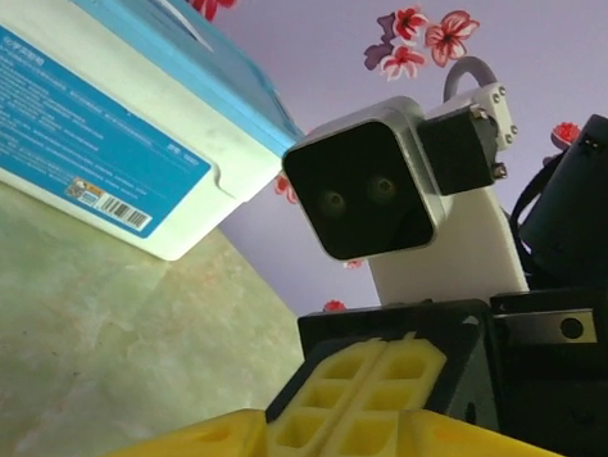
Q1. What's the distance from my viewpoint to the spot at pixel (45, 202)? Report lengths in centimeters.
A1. approx. 43.5 cm

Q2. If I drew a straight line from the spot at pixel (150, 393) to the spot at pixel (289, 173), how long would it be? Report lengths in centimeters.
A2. approx. 27.2 cm

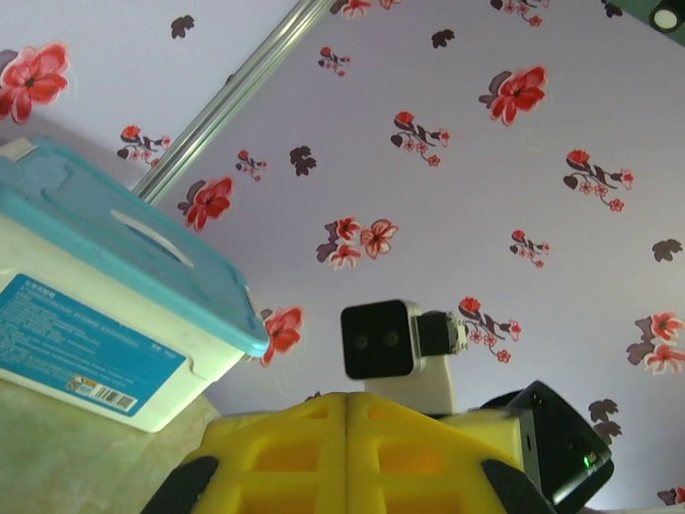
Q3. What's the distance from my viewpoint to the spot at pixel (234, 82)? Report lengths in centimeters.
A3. approx. 77.2 cm

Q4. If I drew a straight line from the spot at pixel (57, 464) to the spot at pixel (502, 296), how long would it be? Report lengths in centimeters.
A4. approx. 60.9 cm

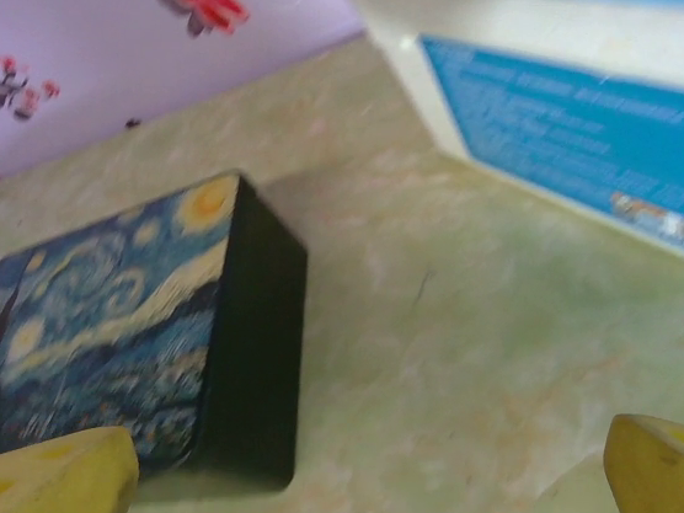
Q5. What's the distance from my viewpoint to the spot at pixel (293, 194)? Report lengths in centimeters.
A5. approx. 40.5 cm

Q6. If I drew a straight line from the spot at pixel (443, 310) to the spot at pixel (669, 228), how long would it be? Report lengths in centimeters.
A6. approx. 12.4 cm

